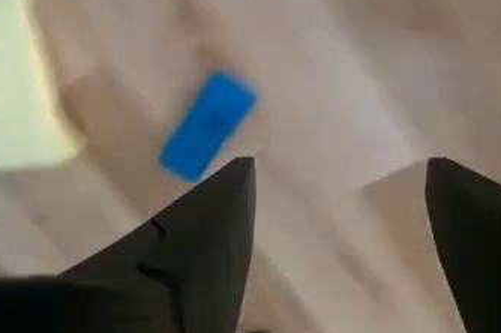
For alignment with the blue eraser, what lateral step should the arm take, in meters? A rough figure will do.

0.04 to the left

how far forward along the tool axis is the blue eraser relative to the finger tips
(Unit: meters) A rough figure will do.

0.09

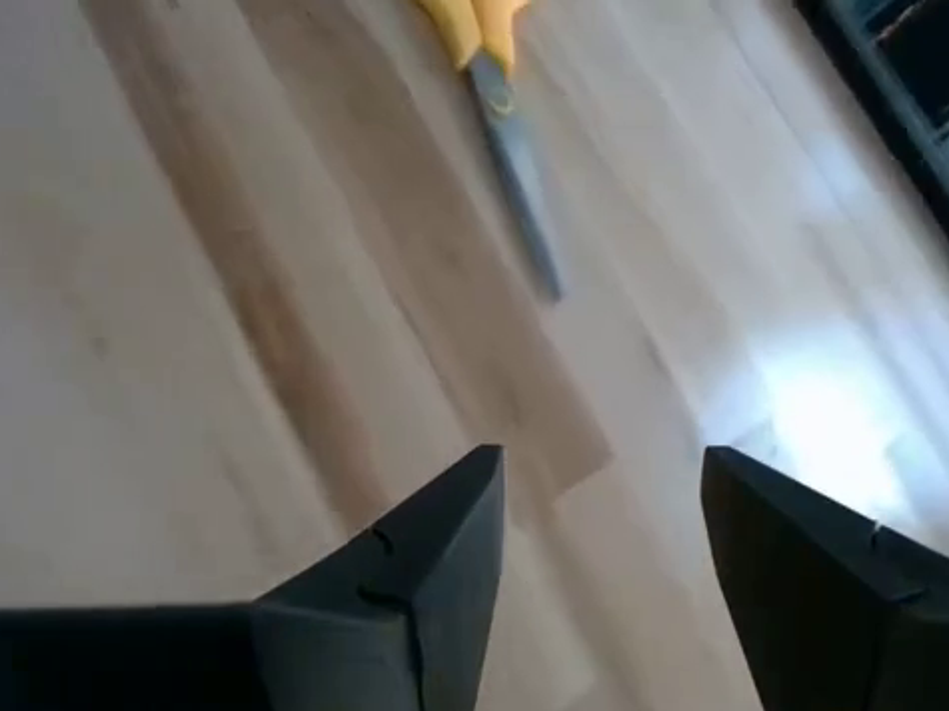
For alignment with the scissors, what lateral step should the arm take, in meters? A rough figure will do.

0.04 to the left

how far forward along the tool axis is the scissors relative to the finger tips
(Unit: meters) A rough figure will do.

0.18

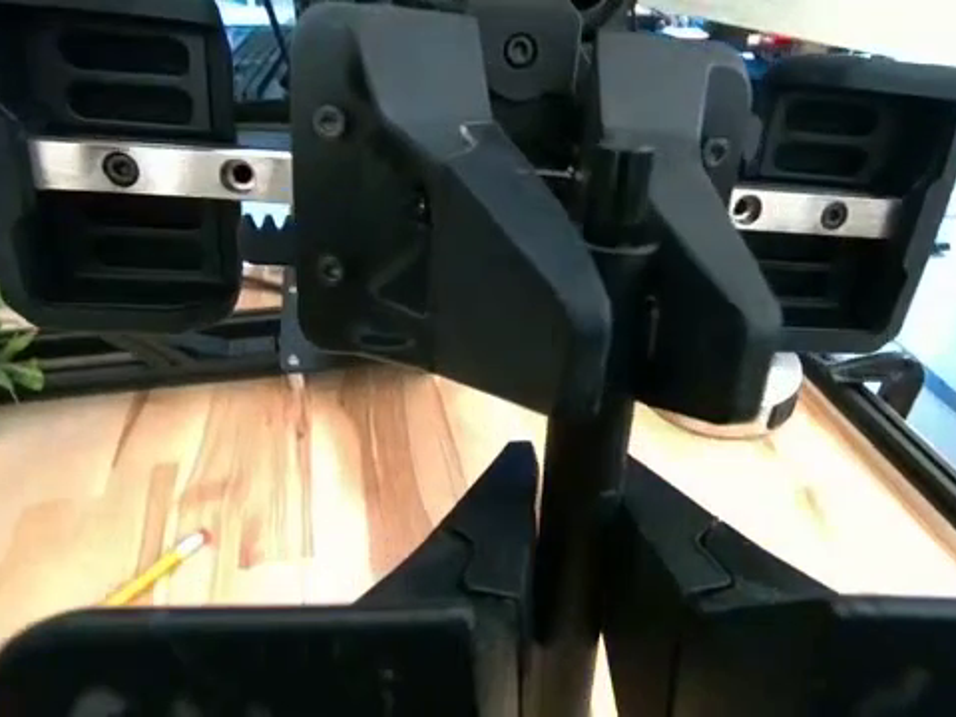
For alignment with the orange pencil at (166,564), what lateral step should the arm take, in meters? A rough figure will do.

0.20 to the left

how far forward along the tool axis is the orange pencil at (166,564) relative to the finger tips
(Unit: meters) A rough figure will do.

0.21

